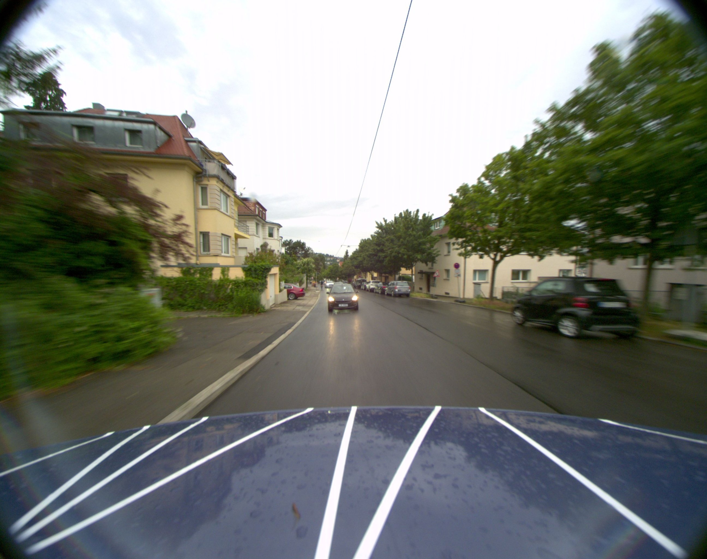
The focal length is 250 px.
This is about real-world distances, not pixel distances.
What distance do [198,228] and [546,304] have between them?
18.3 metres

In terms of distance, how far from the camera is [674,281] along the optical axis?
12629mm

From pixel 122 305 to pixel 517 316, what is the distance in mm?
10397

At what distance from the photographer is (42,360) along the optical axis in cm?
350

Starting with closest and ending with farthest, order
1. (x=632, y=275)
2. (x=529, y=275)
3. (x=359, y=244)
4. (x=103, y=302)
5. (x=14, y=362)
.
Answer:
(x=14, y=362)
(x=103, y=302)
(x=632, y=275)
(x=529, y=275)
(x=359, y=244)

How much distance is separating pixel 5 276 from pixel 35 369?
2.33 m

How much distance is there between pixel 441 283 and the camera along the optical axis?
93.2 feet

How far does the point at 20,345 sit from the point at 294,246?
7617 centimetres

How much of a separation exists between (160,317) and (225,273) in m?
9.28

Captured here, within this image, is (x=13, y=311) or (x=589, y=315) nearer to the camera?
(x=13, y=311)

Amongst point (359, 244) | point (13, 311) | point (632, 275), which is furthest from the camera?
point (359, 244)

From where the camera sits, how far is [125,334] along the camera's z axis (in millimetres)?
4468

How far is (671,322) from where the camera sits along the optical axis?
8996mm

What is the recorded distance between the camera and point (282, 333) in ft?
26.6

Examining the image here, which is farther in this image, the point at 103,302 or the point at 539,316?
the point at 539,316

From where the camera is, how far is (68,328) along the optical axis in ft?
11.5

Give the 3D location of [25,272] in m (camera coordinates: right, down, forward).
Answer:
(-5.80, -0.18, 4.37)

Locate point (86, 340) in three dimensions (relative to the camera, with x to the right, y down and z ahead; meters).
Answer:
(-4.46, 0.97, 4.13)

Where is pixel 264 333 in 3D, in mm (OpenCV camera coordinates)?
(-2960, 1667, 8155)

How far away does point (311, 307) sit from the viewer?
54.1 ft

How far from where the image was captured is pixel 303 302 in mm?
19472

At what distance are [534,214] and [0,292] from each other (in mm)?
14102
